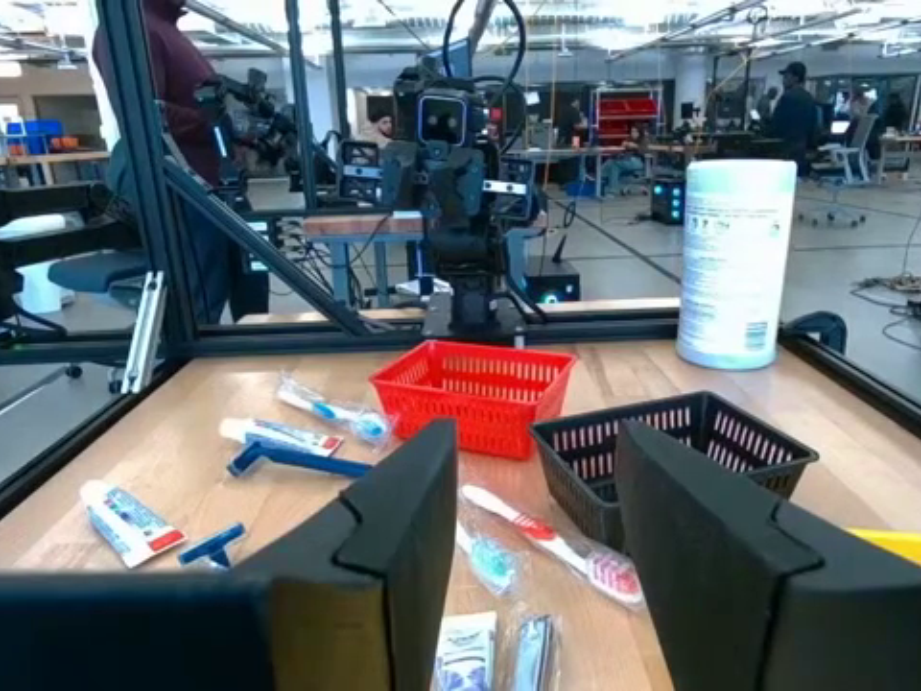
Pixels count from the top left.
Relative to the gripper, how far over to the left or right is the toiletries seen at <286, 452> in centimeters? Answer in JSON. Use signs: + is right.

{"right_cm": -16.9}

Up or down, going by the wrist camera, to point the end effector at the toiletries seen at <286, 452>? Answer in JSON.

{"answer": "down"}

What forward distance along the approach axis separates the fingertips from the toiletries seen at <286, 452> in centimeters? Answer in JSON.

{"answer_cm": 33.8}

